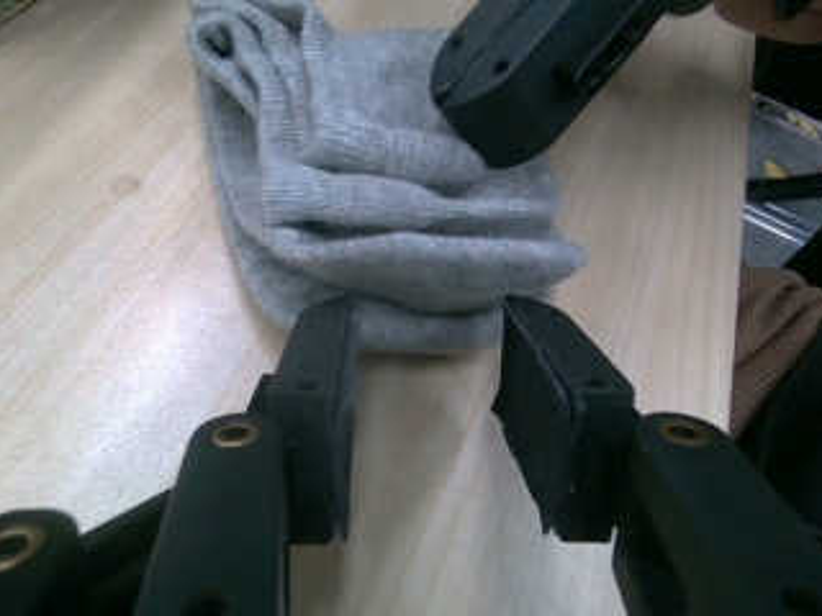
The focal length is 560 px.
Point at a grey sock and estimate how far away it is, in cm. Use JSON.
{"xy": [384, 193], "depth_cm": 9.8}
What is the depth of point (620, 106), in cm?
18.1
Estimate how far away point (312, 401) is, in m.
0.068
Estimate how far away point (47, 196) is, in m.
0.118
